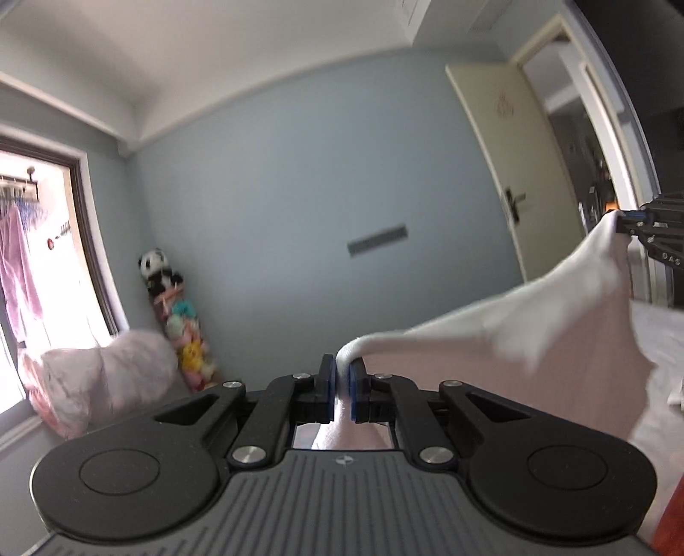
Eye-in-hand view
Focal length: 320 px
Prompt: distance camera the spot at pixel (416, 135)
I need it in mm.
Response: 2083 mm

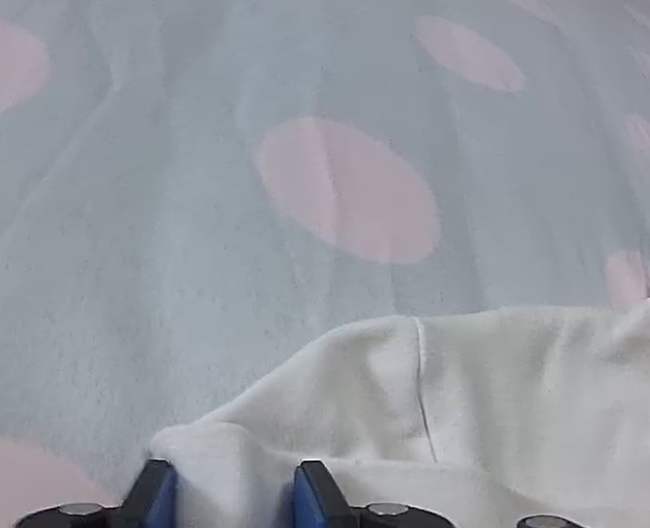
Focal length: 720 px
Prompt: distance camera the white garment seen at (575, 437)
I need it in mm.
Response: 213 mm

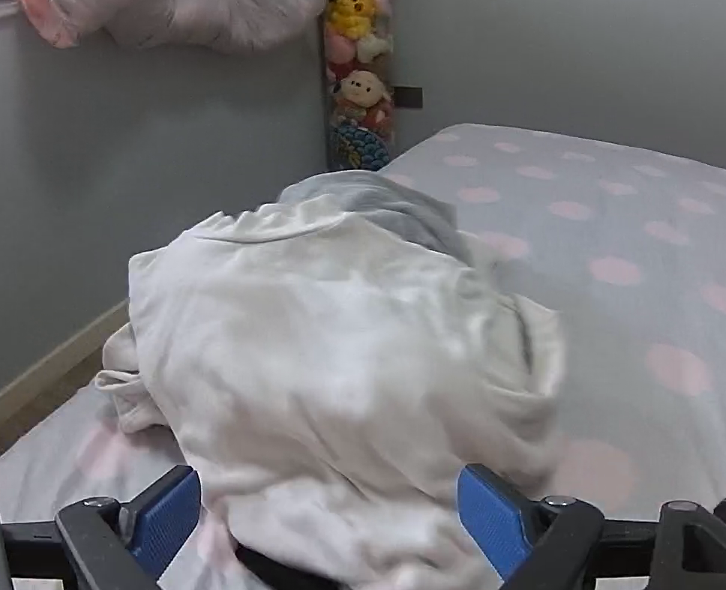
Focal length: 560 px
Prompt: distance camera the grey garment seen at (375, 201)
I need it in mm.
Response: 555 mm

